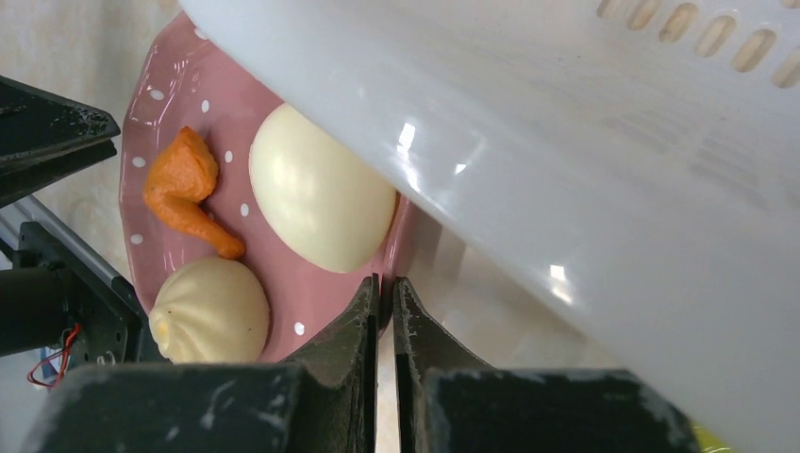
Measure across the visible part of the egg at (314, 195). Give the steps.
Real size: about 5.5 cm
Opposite edges: (253, 145), (378, 246)
Size in pixels = sqrt((378 - 253)^2 + (246 - 145)^2) = 161 px
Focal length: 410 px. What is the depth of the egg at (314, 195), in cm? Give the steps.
Depth = focal length * real size / size in pixels = 410 * 5.5 / 161 = 14.0 cm
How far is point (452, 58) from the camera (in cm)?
13.4
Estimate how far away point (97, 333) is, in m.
0.298
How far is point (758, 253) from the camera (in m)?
0.101
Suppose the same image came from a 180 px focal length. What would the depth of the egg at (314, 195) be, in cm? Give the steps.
Depth = focal length * real size / size in pixels = 180 * 5.5 / 161 = 6.1 cm
